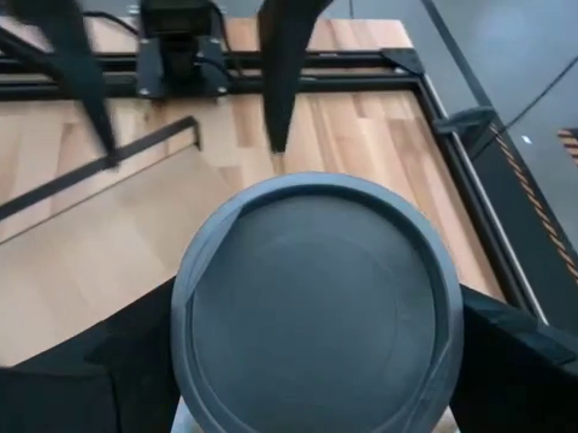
**So how far is the can located at (x=314, y=300) from pixel (x=555, y=363)? No need to be exact. Tell me briefly.**
That's roughly 2 in.

**How far away from the viewer does pixel (x=33, y=343) sit? No need to be exact. Tell me briefly.**
Looks like 10 in.

**Report the depth value at the can located at (x=314, y=300). No need to be exact. Tell me briefly.**
Maybe 4 in.

**I'd like to know the distance between pixel (x=207, y=245) and pixel (x=33, y=343). No need to be exact. Tell me briefly.**
I'd say 9 in.

**What is the distance between pixel (x=181, y=244) and pixel (x=334, y=113), measured point to point? No need to be exact. Tell me briefly.**
My estimate is 15 in.

**Estimate the distance between the camera and pixel (x=181, y=244). No need to be exact. Tell me briefly.**
It's about 12 in away.

**What's the z-distance of pixel (x=349, y=407) from the camera? No need to be exact. Tell me briefly.**
Pixel (x=349, y=407) sits about 4 in away.

